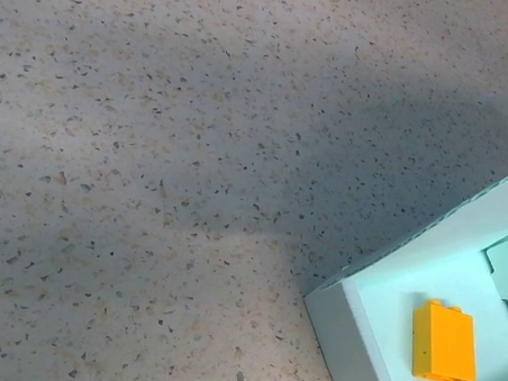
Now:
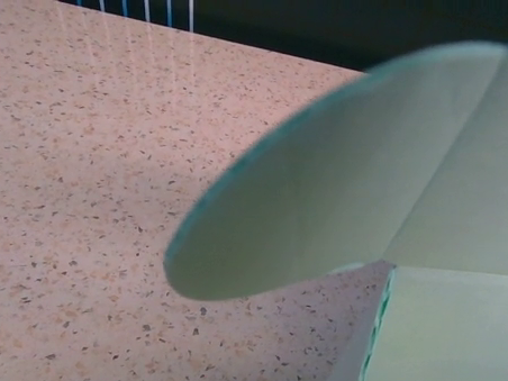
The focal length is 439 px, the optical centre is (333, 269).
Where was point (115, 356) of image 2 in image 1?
[245, 167]
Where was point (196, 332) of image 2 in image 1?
[297, 153]
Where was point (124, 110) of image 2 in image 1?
out of view
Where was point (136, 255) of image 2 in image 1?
[232, 79]
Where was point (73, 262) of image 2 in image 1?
[182, 79]
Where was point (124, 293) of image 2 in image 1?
[234, 114]
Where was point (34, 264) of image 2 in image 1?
[149, 76]
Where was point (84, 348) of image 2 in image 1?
[220, 159]
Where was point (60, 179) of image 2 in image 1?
out of view
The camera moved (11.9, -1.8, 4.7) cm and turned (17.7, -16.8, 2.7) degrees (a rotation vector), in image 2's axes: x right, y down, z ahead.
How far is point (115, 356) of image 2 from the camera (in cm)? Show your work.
Match in image 1: (245, 167)
Lens distortion: small
Corrected for the turn = (245, 167) rotated by (-17.7, 16.8, -2.7) degrees = (375, 307)
Shift in x = 375 − 115 = 260 px
Pixels from centre = 375 − 333 = 42 px
Depth = (focal length × move right − pixels from centre × move ahead) / shift = (439 × 11.9 − 42 × 4.7) / 260 = (5224.1 − 197.4) / 260 = 5026.7 / 260 = 19.3 cm
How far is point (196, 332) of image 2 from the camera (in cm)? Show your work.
Match in image 1: (297, 153)
Lens distortion: small
Corrected for the turn = (297, 153) rotated by (-17.7, 16.8, -2.7) degrees = (425, 290)
Shift in x = 425 − 196 = 229 px
Pixels from centre = 425 − 333 = 92 px
Depth = (focal length × move right − pixels from centre × move ahead) / shift = (439 × 11.9 − 92 × 4.7) / 229 = (5224.1 − 432.4) / 229 = 4791.7 / 229 = 20.9 cm
